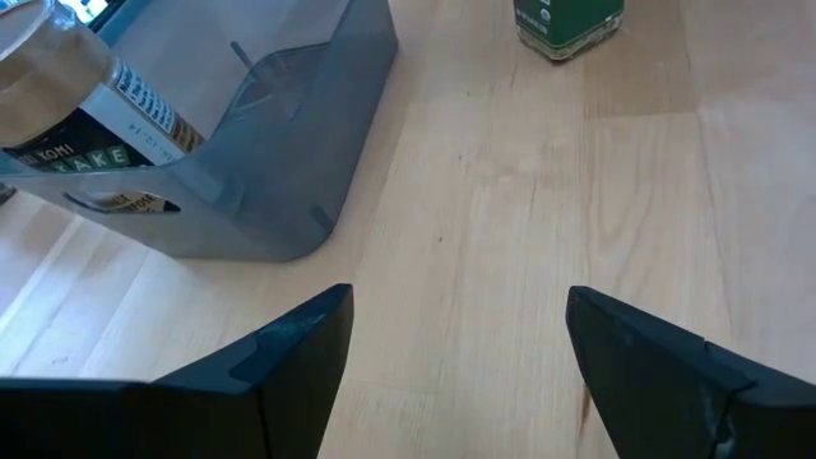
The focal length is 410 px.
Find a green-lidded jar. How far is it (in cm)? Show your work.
Position in the image: (562, 24)
Opposite edges: (518, 29), (615, 29)
Apparent size = 615 - 518 = 97 px
Physical size ≈ 5.1 cm
Distance = focal length · physical size / apparent size = 410 · 5.1 / 97 = 21.6 cm
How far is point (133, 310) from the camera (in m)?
0.220
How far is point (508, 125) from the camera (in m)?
0.210
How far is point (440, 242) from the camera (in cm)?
18.6
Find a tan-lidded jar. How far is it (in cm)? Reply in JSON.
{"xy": [86, 119], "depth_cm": 15.7}
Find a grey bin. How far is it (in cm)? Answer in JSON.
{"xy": [256, 189], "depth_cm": 16.2}
